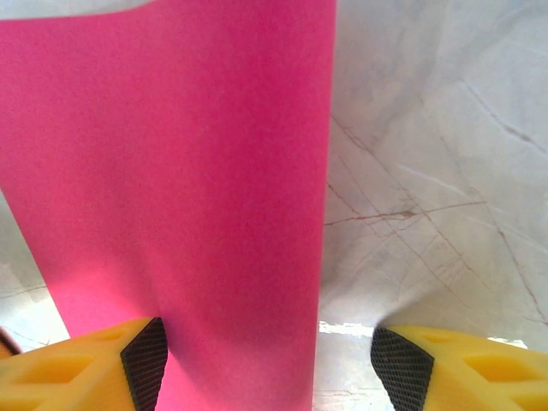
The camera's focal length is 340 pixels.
**Question:** Is the pink strip at [171, 171] nearer to the camera than the spot at pixel [72, 326], or the other way round?
**Answer:** pink strip at [171, 171]

**Question:** Distance of the spot at pixel [278, 215] from the lens, in cm? Round it. Digits only.
**Answer:** 7

**Question:** camera to the spot at pixel [176, 133] distance pls
Measure in cm. Round it. Digits only.
**Answer:** 7

**Question:** What's the depth to the spot at pixel [253, 52], in cm? Round it. Digits only.
**Answer:** 6

**Question:** Ranking the spot at pixel [248, 113] and the spot at pixel [80, 296] by distance from the camera, which comes out farther?
**Answer:** spot at pixel [80, 296]

**Question:** What's the z-distance of the spot at pixel [521, 264] from the camera, in cm? Round it. Digits only.
**Answer:** 7

